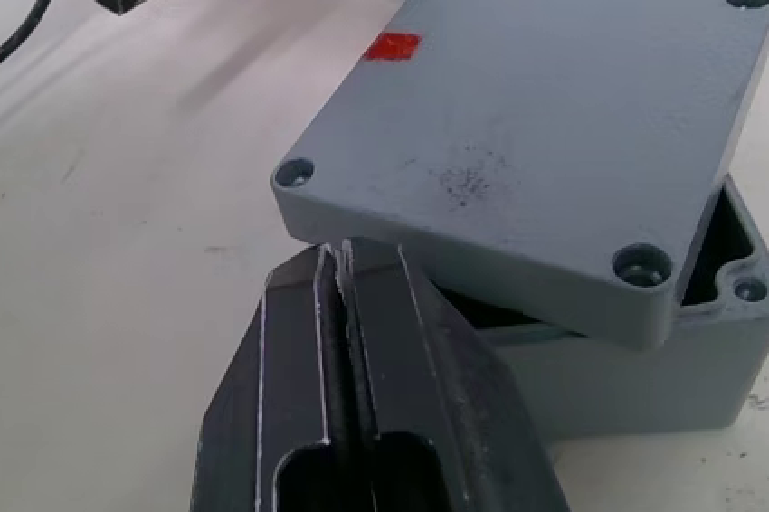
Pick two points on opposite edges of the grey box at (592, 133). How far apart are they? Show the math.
Real size ≈ 6.2 cm
Opposite edges: (368, 59), (722, 177)
Size in pixels = sqrt((722 - 368)^2 + (177 - 59)^2) = 373 px
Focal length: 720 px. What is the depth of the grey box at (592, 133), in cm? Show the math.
Depth = focal length * real size / size in pixels = 720 * 6.2 / 373 = 12.0 cm
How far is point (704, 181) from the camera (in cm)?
9.9
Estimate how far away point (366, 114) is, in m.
0.124
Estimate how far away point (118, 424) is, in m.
0.163
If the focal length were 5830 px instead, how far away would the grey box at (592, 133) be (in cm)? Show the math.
Depth = focal length * real size / size in pixels = 5830 * 6.2 / 373 = 96.9 cm
